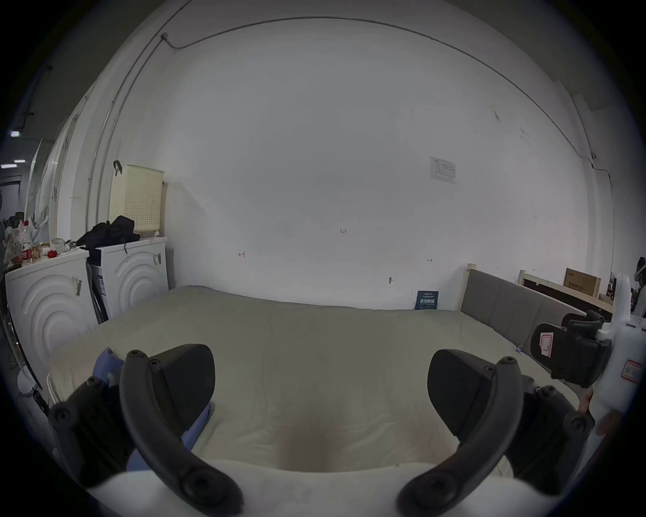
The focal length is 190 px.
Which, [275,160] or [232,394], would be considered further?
[275,160]

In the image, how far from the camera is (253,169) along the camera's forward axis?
1.08m

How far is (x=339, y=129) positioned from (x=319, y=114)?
17.3cm

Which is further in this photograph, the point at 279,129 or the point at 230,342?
the point at 279,129

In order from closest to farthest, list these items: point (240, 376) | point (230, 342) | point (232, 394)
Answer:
point (232, 394) < point (240, 376) < point (230, 342)

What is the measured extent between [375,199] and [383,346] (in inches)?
32.50

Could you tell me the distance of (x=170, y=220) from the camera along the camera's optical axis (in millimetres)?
1134

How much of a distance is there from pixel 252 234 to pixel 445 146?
1.49m

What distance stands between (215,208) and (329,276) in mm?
889

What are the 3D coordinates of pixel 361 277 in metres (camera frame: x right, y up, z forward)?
(0.240, -0.111, 1.177)

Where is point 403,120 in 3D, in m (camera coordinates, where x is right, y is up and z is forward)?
(0.549, 0.953, 1.009)

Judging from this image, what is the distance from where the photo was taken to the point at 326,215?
1.12m

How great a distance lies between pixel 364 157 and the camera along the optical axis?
3.485 feet

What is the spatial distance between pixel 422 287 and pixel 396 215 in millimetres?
518

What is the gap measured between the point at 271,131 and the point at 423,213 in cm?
112.7

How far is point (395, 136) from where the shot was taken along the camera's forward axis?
103.2cm

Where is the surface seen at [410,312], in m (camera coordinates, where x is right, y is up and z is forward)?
(0.554, -0.337, 1.101)

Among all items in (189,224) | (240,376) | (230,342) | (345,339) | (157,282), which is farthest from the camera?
(189,224)

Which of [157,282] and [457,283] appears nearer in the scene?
[157,282]

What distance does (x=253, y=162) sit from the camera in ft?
3.51

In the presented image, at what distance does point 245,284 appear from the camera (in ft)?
3.90

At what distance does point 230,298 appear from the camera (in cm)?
106.1

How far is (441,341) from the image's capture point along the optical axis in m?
0.74
